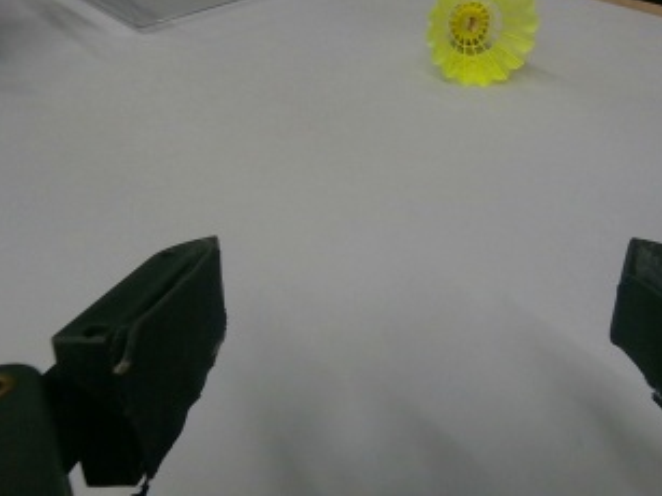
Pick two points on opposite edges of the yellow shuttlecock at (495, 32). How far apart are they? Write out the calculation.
True size: about 6.2 cm
Edges: (430, 32), (535, 32)
Size in the image = 535 - 430 = 105 px
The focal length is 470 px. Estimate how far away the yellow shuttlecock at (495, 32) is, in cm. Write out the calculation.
Depth = focal length * true size / size in the image = 470 * 6.2 / 105 = 27.8 cm
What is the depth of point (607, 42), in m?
0.33
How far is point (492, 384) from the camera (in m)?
0.14
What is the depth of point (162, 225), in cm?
19.9
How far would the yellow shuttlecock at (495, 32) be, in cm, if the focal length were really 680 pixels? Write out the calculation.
Depth = focal length * true size / size in the image = 680 * 6.2 / 105 = 40.2 cm
